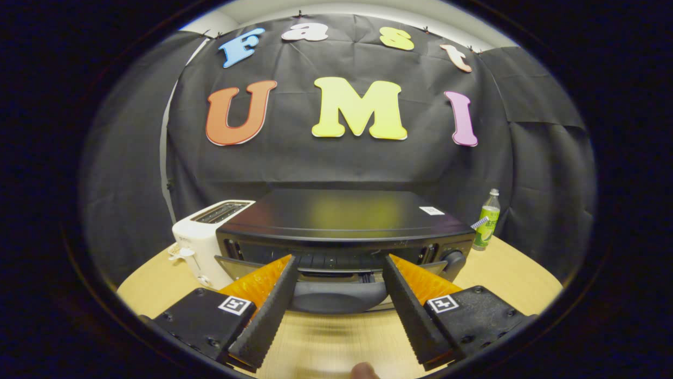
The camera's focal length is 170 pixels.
Q: What's the depth of the small white label @ x=432, y=210 in this frame? Reply in plain English.
A: 23.8 cm from the camera.
Q: Quick one: depth of the round knob @ x=455, y=260? Reply in plain English.
A: Looks like 14.8 cm.
Q: Tell me the distance between the camera and the black toaster oven @ x=341, y=221. Reply in plain English.
A: 20.5 cm or so.
Q: Could you estimate how far the white toaster @ x=205, y=237 is from the camera? Reply in plain English.
A: I'd say 18.5 cm.
Q: Is pixel x=232, y=238 less than 10 cm away from where the picture was taken?
A: no
Q: Say which is more distant from the camera: pixel x=403, y=90 or pixel x=254, y=219. Reply in plain English.
A: Pixel x=403, y=90, by depth.
